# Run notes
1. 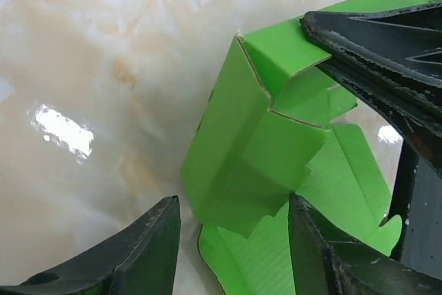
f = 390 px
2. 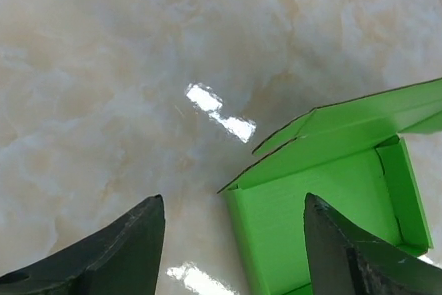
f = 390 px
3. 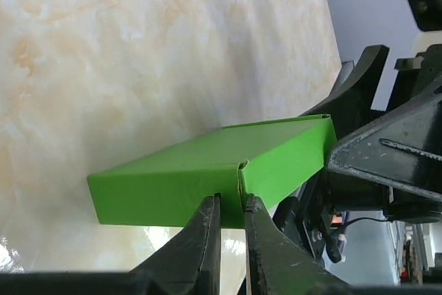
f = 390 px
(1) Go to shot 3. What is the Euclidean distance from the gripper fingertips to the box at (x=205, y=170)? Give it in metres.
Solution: 0.017 meters
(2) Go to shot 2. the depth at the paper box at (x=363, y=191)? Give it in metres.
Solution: 0.284 meters
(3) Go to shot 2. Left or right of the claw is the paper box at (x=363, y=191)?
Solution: right
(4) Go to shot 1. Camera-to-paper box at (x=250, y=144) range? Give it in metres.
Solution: 0.128 meters
